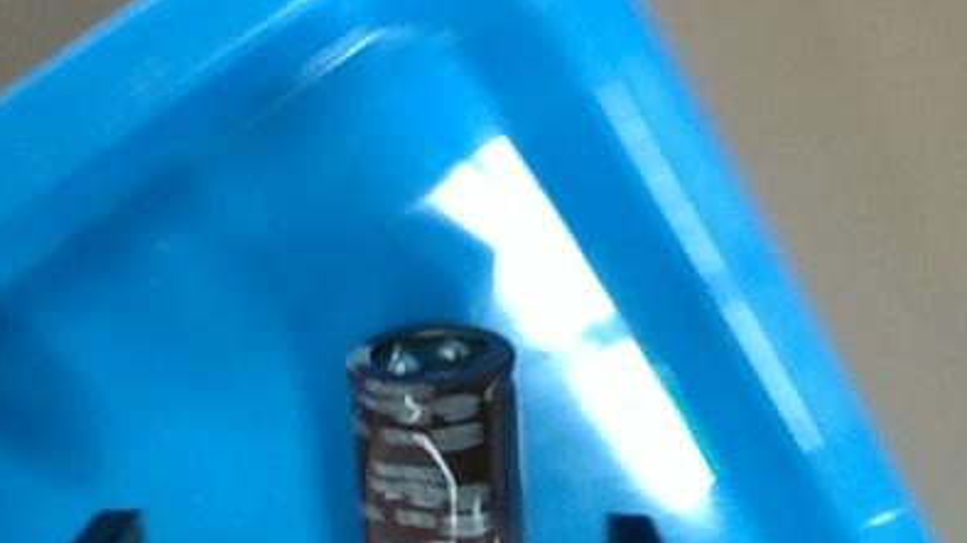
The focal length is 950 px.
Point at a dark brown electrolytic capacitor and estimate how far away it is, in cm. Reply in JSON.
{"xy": [438, 509], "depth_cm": 15.3}
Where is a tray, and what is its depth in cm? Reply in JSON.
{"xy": [131, 242], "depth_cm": 16.3}
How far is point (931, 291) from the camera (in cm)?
19.7
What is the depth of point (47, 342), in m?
0.164
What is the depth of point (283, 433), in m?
0.176
